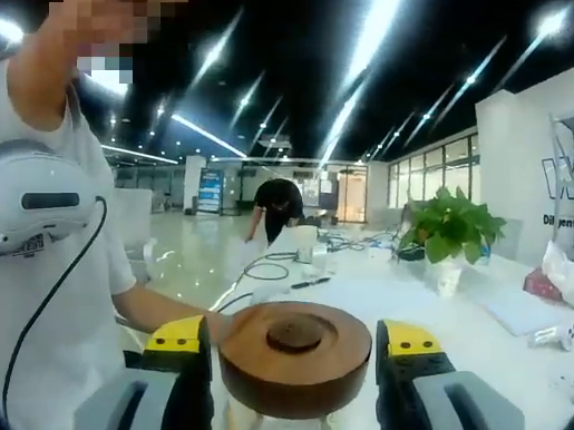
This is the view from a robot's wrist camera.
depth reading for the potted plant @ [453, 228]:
0.6 m
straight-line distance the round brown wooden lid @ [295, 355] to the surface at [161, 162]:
6.5 m
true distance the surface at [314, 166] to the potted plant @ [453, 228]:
5.2 m
